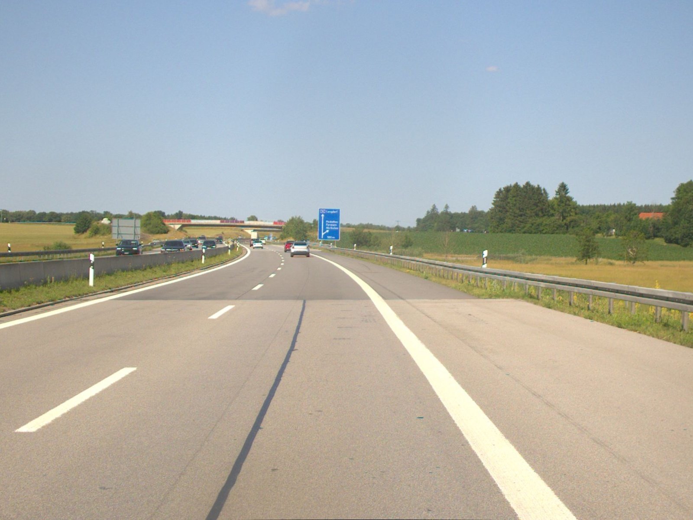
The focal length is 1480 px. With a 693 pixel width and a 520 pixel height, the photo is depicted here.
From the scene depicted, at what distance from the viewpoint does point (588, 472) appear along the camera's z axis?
10.0m

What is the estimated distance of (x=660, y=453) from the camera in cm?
1092

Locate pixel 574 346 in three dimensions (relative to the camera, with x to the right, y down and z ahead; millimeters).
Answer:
(3408, 1281, 22136)

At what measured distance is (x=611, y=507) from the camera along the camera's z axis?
8.72 metres

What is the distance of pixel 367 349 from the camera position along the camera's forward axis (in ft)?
70.5

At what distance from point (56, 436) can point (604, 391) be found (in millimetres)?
6195

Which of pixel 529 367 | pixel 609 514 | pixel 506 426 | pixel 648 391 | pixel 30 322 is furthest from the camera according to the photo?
pixel 30 322

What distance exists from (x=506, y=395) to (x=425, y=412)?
175 cm

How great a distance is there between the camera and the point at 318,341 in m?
23.2

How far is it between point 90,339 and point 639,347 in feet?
28.2

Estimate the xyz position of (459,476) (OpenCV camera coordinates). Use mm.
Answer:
(746, 1427, 9832)

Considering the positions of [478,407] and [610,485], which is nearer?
[610,485]

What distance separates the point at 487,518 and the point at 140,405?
630 cm

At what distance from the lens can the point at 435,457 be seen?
10.6 meters

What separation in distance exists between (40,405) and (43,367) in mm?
4327

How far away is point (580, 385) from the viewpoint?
16124 mm

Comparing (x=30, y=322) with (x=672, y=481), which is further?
(x=30, y=322)

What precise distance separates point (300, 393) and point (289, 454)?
4415 millimetres

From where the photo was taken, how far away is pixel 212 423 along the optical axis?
12.7 meters

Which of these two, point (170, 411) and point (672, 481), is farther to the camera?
point (170, 411)

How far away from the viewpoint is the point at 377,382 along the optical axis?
16.4 meters

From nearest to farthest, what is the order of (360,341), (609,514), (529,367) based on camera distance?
1. (609,514)
2. (529,367)
3. (360,341)

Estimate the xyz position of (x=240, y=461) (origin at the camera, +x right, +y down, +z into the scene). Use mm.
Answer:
(-747, 1407, 10439)
